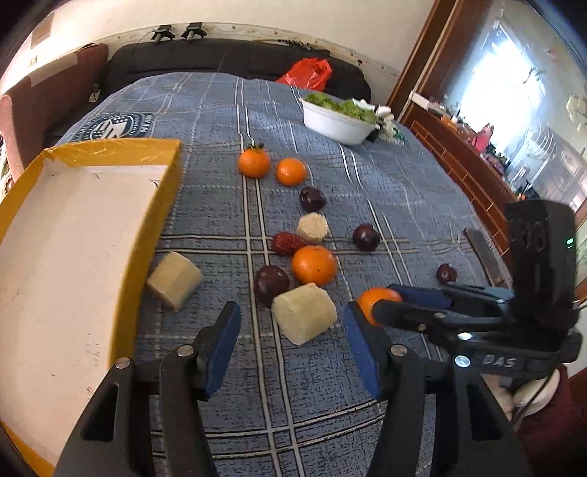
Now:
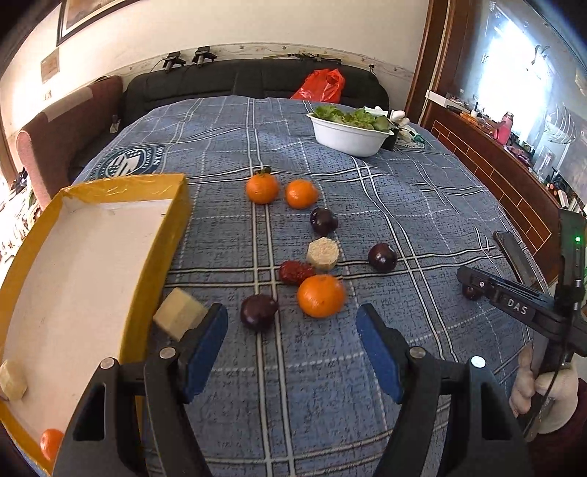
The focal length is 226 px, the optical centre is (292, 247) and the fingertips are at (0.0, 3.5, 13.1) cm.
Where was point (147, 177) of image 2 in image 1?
[139, 140]
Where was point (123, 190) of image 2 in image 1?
[112, 153]
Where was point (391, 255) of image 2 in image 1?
[374, 235]
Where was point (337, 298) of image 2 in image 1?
[330, 268]
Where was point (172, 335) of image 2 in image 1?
[167, 300]
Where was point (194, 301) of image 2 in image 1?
[191, 268]
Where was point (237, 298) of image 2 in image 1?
[231, 265]
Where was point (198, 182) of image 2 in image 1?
[188, 152]
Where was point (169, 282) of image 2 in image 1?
[159, 247]
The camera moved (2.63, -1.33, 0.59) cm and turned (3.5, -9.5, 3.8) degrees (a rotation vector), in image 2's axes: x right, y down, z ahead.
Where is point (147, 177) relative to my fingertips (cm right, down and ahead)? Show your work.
Match in image 1: (139, 140)
Lens distortion: too large to triangulate
Depth ≈ 21.0 cm
Right of the camera ≈ -16.6 cm
Down from the camera ≈ -8.0 cm
Offset = (right, down, depth) − fingertips = (-16.6, -8.0, 21.0) − (0.0, 3.5, 13.1) = (-16.6, -11.5, 7.9) cm
Is that point where the fingertips would close? no
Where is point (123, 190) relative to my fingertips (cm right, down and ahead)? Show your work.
Match in image 1: (112, 153)
Lens distortion: too large to triangulate
Depth ≈ 21.7 cm
Right of the camera ≈ -21.0 cm
Down from the camera ≈ -7.0 cm
Offset = (right, down, depth) − fingertips = (-21.0, -7.0, 21.7) − (0.0, 3.5, 13.1) = (-21.0, -10.5, 8.6) cm
Is that point where the fingertips would close? no
